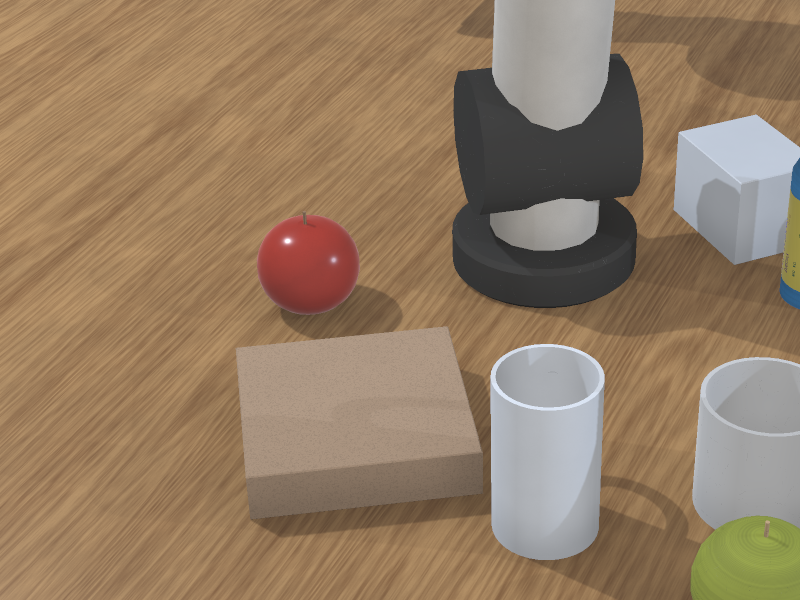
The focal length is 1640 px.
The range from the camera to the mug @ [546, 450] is 96cm.
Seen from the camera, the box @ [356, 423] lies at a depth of 107cm.
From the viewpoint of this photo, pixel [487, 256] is 124cm away.
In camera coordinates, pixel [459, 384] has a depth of 110cm.
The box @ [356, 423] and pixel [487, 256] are 22cm apart.
